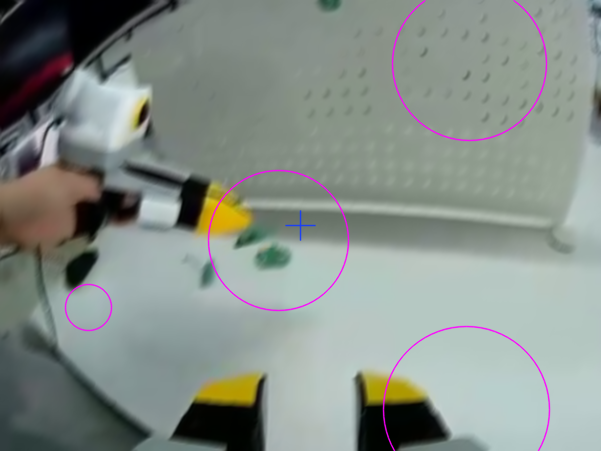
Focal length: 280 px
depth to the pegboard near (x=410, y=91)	29.6 centimetres
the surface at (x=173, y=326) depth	29.7 centimetres
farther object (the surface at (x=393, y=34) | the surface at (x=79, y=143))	The surface at (x=393, y=34)
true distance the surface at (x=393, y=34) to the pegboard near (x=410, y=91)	7.7 centimetres
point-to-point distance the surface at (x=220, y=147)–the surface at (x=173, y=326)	29.3 centimetres
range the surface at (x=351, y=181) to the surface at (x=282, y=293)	19.4 centimetres
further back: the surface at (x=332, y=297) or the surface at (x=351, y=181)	The surface at (x=351, y=181)
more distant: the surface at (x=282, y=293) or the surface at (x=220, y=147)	The surface at (x=220, y=147)
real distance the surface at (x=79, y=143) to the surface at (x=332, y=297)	28.1 centimetres
